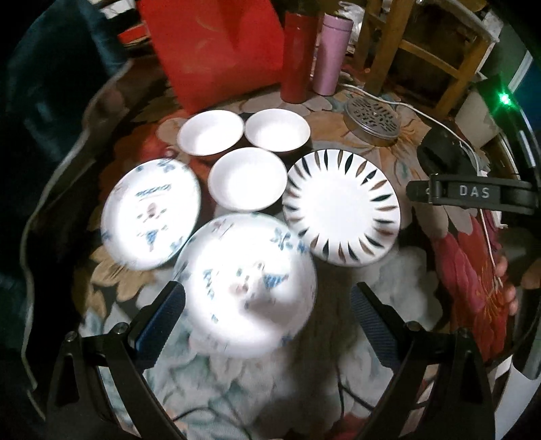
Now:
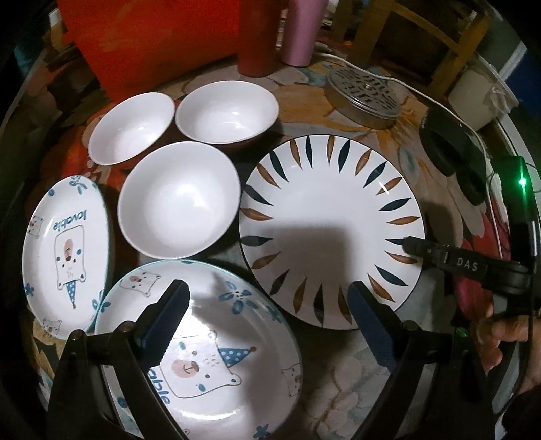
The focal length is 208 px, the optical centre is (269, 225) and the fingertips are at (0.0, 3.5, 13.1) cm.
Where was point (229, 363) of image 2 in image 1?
[268, 286]
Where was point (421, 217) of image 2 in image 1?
[398, 208]
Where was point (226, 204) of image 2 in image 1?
[279, 185]
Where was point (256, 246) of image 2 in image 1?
[291, 212]
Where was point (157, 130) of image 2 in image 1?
[232, 137]
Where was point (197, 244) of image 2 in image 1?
[260, 206]
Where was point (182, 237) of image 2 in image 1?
[250, 201]
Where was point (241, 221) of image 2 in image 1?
[283, 197]
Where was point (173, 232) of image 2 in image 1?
[245, 198]
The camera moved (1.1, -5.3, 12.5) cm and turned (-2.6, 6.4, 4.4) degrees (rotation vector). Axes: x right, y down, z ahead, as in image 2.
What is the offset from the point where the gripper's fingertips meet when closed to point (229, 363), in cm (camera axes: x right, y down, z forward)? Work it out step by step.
In image 1: (268, 286)
Lens distortion: too large to triangulate
Depth by eye ≈ 15.5 cm
Right of the camera ≈ -3.7 cm
Down from the camera ≈ 12.3 cm
Offset = (right, down, depth) − fingertips = (-3.7, 12.3, 15.5) − (0.0, 3.5, 13.1) = (-3.7, 8.8, 2.4) cm
Would the fingertips close on that exact spot? no
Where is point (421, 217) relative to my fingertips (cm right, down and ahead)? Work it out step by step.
In image 1: (398, 208)
Lens distortion: large, but it mostly cancels out here
Corrected for the turn = (398, 208) rotated by (2.6, -6.4, -4.4) degrees = (367, 191)
Disparity in x = 367 − 421 = -54 px
Pixels from centre = 367 − 269 = 98 px
Depth = (focal length × move right − pixels from centre × move ahead) / disparity = (208 × 1.1 − 98 × 12.5) / (-54) = (228.8 − 1225) / (-54) = -996.2 / (-54) = 18.4 cm
Right of the camera ≈ 16.6 cm
Down from the camera ≈ -0.9 cm
Offset = (right, down, depth) − fingertips = (16.6, -0.9, 18.4) − (0.0, 3.5, 13.1) = (16.6, -4.4, 5.3) cm
Would the fingertips close on that exact spot? no
